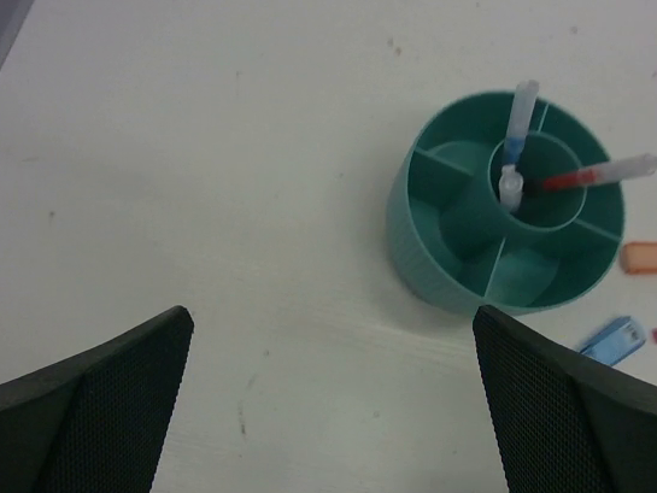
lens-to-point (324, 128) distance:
397 millimeters
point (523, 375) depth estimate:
106 millimeters
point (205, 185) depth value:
377 millimeters
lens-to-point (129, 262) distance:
357 millimeters
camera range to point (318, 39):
419 millimeters
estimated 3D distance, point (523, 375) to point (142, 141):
355 millimeters
